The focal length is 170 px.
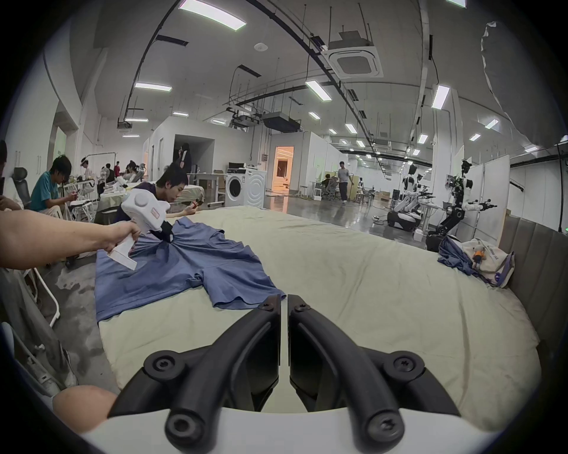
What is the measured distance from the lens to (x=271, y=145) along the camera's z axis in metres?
7.891

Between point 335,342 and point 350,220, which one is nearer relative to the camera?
point 335,342

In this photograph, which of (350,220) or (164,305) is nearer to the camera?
(164,305)

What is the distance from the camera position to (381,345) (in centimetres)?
22.5

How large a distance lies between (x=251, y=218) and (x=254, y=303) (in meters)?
0.745

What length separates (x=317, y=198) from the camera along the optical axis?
656.1cm

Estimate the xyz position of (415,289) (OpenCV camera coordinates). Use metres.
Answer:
(0.404, 0.193, 0.393)

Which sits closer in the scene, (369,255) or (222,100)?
(369,255)

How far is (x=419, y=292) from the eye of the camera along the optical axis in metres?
0.377

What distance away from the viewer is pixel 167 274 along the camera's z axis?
1.172 ft

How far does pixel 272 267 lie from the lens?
19.28 inches

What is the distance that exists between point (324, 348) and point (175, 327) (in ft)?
0.961

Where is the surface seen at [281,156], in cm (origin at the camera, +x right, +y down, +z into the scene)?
(-10.9, -343.8, 772.5)

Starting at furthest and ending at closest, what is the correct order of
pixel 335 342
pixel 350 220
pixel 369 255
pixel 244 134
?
1. pixel 244 134
2. pixel 350 220
3. pixel 369 255
4. pixel 335 342

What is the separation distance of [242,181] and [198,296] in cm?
288.0

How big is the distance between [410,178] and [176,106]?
961.9cm

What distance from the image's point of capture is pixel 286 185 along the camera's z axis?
25.925ft

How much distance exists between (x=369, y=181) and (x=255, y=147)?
5.687 meters

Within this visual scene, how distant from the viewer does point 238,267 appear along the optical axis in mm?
455

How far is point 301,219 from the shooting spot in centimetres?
112.7

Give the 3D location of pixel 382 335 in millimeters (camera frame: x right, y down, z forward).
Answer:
(192, 214, 249)

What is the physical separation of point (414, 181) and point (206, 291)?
431.9 cm

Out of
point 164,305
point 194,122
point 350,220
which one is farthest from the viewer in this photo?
point 194,122
